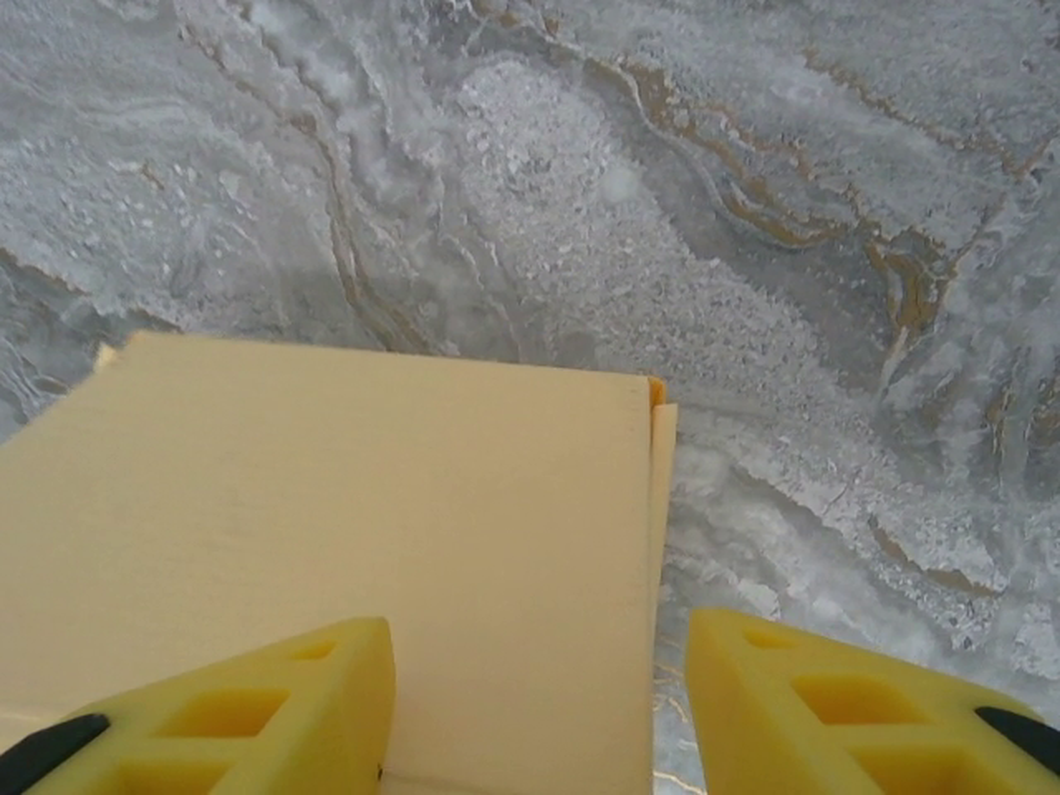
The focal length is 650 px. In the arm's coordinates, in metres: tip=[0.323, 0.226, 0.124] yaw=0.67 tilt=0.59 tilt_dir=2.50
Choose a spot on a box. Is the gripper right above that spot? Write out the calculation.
Box: pixel (332, 497)
Where the gripper would land: (562, 609)
Offset right in the picture ≈ -0.049 m
Offset up in the picture ≈ 0.021 m
Picture right, in the arm's axes = (cos(yaw), sin(yaw)) = (cos(0.67), sin(0.67)) = (0.784, 0.621)
Picture up, in the arm's axes = (-sin(yaw), cos(yaw)) = (-0.621, 0.784)
Move = offset right × picture right + offset up × picture up = -0.049 × (0.784, 0.621) + 0.021 × (-0.621, 0.784) = (-0.051, -0.014) m
Target = tip + move = (0.323, 0.226) + (-0.051, -0.014) = (0.272, 0.212) m
Length of the move = √((-0.051)² + (-0.014)²) = 0.053 m
Lined up (within 0.02 m)? 0.053 ≥ 0.02, so no
